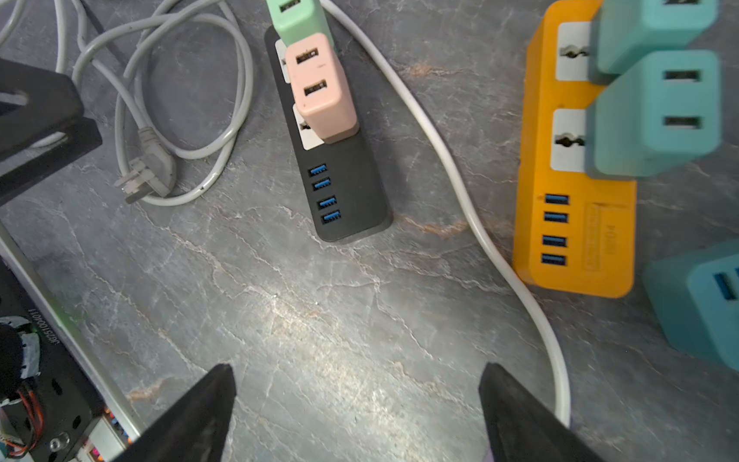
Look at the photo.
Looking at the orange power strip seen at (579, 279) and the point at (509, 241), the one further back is the point at (509, 241).
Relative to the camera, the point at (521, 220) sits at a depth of 18.6 centimeters.
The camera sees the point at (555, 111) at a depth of 16.9 centimeters.
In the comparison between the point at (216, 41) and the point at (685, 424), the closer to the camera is the point at (685, 424).
